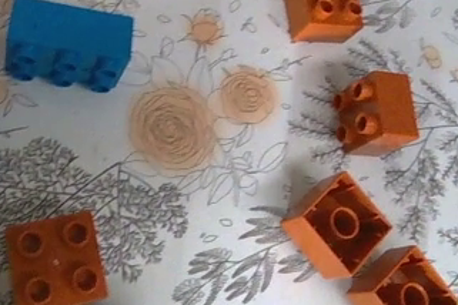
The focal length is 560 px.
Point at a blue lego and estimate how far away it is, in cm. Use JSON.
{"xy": [66, 44], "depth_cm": 21.2}
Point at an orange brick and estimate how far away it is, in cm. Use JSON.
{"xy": [401, 297], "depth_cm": 22.4}
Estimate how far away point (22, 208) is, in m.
0.216
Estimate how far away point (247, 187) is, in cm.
24.7
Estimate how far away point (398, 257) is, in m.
0.233
